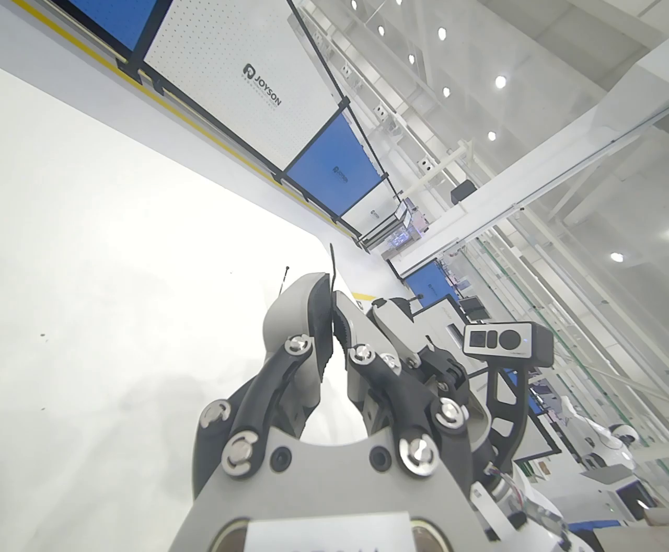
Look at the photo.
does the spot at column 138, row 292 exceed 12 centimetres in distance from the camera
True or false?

true

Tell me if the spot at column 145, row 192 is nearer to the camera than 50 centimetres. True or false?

true

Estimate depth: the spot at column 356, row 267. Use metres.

2.846

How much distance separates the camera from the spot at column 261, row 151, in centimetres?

213.3

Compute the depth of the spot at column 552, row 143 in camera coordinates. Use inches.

105.5

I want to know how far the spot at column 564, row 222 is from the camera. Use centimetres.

395.2

